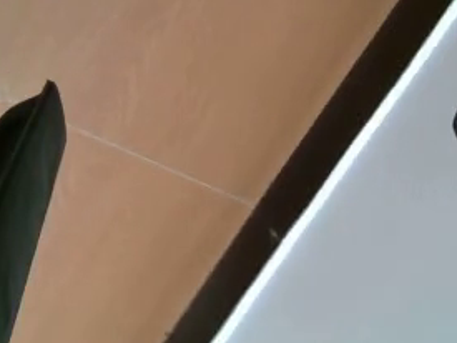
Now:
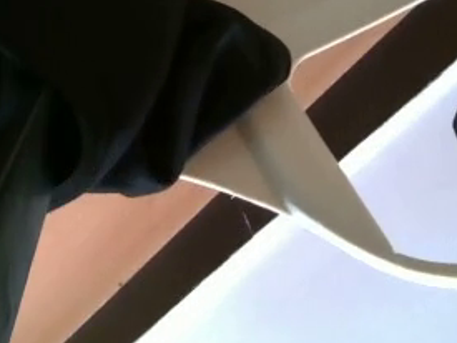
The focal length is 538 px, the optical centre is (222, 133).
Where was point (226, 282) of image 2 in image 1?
[261, 306]
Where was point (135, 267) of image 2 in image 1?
[174, 314]
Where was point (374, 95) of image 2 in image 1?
[364, 109]
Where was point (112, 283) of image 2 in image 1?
[153, 335]
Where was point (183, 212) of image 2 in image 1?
[214, 247]
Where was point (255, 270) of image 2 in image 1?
[286, 287]
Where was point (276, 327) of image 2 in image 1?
[313, 330]
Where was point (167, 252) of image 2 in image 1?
[203, 295]
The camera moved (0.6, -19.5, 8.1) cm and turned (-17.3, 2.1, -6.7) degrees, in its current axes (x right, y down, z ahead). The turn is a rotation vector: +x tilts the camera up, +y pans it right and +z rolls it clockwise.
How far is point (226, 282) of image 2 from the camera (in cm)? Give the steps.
In image 1: (261, 306)
Lens distortion: small
Without the rotation = (261, 306) rotated by (17.3, -2.1, 6.7) degrees = (230, 140)
Parallax in y = 140 - 282 = -142 px
Pixels from centre = 140 - 133 = 7 px
Depth = (focal length * move down - pixels from centre * move ahead) / parallax = (538 * (-19.5) - 7 * 8.1) / (-142) = (-10491 - 56.7) / (-142) = -10547.7 / (-142) = 74.3 cm
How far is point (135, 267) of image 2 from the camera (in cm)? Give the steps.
In image 1: (174, 314)
Lens distortion: small
Without the rotation = (174, 314) rotated by (17.3, -2.1, 6.7) degrees = (146, 138)
Parallax in y = 138 - 267 = -129 px
Pixels from centre = 138 - 133 = 5 px
Depth = (focal length * move down - pixels from centre * move ahead) / parallax = (538 * (-19.5) - 5 * 8.1) / (-129) = (-10491 - 40.5) / (-129) = -10531.5 / (-129) = 81.6 cm
